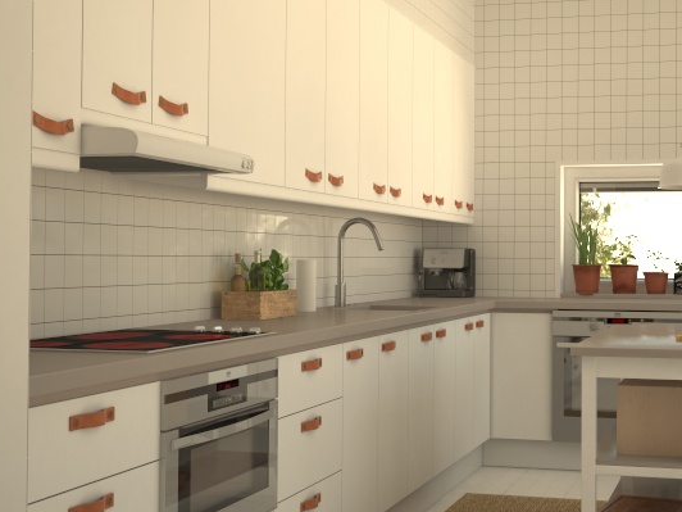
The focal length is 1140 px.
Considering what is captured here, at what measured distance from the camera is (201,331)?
11.5 ft

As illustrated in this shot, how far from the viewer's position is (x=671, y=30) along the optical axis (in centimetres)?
647

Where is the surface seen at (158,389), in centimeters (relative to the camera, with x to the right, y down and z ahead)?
(-43, 32, 279)

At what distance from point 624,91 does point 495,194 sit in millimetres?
982

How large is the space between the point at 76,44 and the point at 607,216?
4524 millimetres

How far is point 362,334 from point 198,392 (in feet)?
4.45

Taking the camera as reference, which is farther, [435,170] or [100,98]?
[435,170]

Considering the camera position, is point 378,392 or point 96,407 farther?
point 378,392

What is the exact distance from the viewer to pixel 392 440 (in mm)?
4569

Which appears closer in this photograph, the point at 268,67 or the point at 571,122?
the point at 268,67

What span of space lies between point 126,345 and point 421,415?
2.24m

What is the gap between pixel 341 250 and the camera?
538 cm

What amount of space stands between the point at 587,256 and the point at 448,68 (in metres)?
1.41

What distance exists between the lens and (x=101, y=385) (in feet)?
8.45

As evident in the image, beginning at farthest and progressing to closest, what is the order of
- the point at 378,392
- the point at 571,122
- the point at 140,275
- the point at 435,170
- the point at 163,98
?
the point at 571,122, the point at 435,170, the point at 378,392, the point at 140,275, the point at 163,98

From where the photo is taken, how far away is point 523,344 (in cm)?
620

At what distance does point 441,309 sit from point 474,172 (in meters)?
1.90

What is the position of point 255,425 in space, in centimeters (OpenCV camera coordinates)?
(-24, 48, 329)

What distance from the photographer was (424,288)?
6849 millimetres

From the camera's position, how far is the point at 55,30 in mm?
2774

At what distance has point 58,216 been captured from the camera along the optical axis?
3.38 meters

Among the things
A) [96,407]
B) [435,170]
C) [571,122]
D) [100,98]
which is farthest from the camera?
[571,122]

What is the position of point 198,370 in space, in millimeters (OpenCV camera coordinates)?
(-367, 295, 3004)
